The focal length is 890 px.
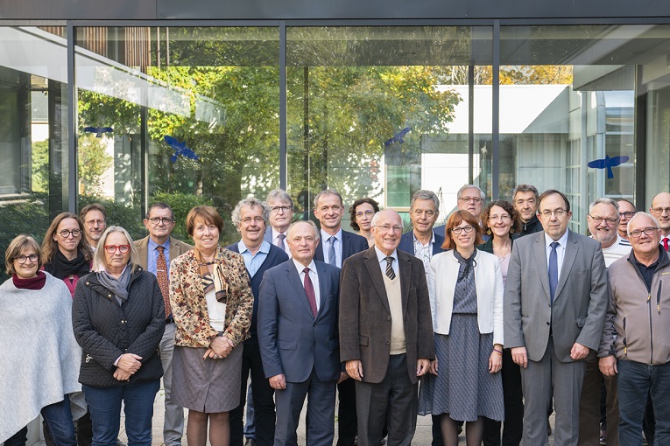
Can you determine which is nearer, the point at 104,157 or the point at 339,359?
the point at 339,359

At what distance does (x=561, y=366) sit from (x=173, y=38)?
5655mm

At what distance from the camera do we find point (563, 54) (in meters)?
9.13

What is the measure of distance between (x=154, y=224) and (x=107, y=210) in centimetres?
318

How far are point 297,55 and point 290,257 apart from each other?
3.94 metres

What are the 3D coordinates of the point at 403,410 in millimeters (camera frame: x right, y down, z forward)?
(429, 1177, 5595)

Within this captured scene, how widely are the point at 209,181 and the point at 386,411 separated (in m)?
4.50

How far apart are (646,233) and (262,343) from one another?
2459 mm

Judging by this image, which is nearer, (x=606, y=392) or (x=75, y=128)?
(x=606, y=392)

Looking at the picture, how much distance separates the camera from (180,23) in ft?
30.3

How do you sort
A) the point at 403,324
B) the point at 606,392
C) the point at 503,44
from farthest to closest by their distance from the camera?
the point at 503,44 → the point at 606,392 → the point at 403,324

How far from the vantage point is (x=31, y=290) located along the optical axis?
17.6 feet

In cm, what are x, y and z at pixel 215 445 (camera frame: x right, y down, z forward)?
(-72, 135, 544)

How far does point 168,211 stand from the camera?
21.4 ft

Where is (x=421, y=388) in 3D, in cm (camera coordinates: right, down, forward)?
(56, 107, 577)

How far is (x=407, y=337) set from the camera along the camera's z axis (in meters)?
5.50

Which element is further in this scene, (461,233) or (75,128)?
(75,128)

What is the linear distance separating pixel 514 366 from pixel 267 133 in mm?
4362

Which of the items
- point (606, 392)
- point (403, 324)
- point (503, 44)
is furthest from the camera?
point (503, 44)

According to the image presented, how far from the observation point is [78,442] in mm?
6137

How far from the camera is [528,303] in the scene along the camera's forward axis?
5.60m

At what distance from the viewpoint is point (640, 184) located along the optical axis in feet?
30.2

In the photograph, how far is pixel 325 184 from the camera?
943cm
